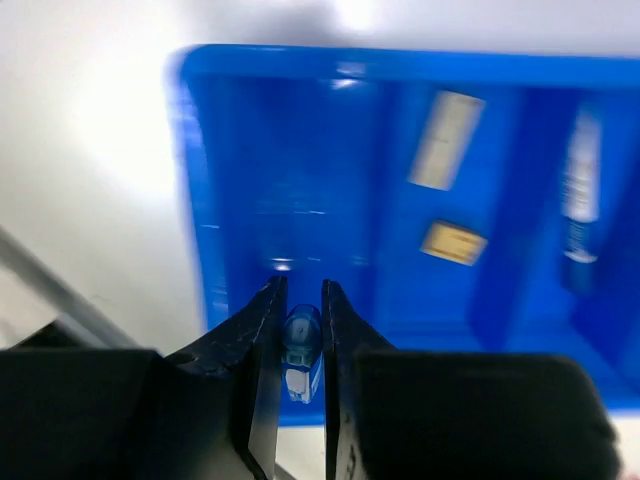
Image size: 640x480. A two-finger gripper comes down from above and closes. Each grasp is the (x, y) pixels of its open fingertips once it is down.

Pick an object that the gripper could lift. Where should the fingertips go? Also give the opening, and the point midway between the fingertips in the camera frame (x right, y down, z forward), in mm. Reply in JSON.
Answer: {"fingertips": [[438, 268], [468, 211]], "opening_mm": 45, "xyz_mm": [89, -2, 263]}

